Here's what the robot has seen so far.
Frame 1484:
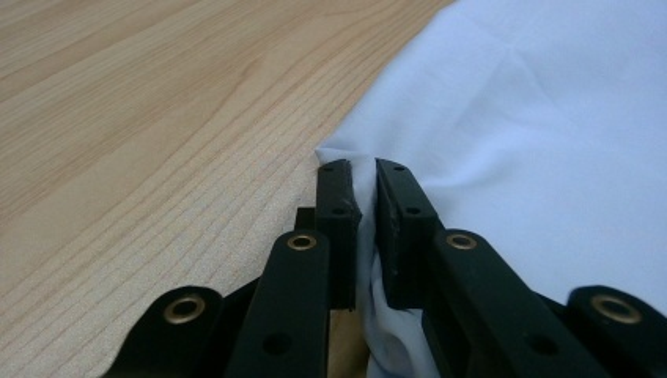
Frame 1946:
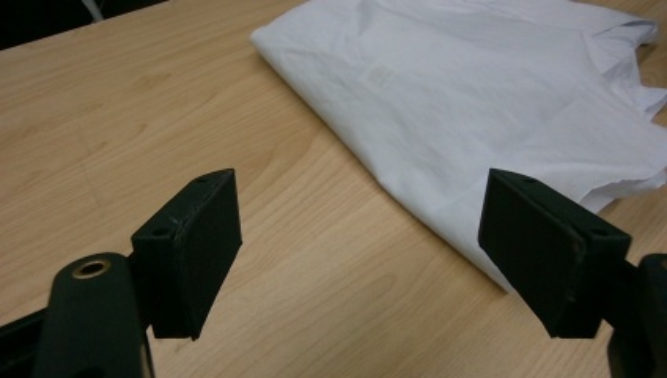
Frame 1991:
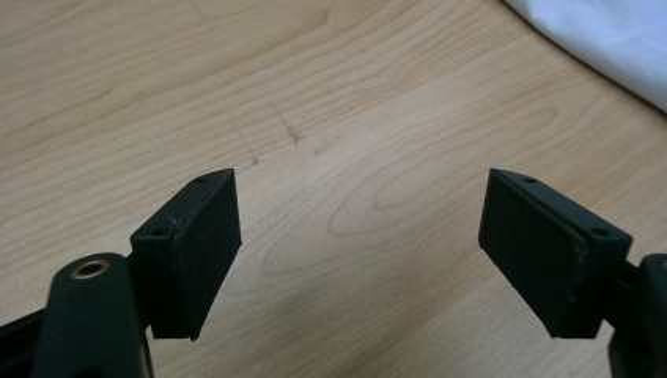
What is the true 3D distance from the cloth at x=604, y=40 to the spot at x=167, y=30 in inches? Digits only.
9.7
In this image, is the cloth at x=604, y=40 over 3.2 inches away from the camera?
yes
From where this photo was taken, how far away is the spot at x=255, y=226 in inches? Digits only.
5.4
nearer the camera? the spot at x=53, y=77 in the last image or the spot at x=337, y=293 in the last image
spot at x=337, y=293 in the last image
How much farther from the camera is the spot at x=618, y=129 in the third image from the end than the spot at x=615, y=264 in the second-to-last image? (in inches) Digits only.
2.4
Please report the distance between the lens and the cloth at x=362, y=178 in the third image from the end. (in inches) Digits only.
3.8
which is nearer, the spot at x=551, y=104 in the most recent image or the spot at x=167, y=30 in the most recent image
spot at x=551, y=104 in the most recent image
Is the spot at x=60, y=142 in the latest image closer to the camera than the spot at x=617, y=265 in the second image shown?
no
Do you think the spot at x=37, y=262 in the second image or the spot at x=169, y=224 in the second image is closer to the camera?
spot at x=169, y=224 in the second image
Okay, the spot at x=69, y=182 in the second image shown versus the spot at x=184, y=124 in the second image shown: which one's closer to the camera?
spot at x=69, y=182 in the second image shown
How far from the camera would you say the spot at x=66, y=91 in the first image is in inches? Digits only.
5.4
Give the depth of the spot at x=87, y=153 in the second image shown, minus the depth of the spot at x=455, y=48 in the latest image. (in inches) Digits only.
3.0
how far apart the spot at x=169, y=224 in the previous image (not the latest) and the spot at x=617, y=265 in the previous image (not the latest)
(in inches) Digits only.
3.5
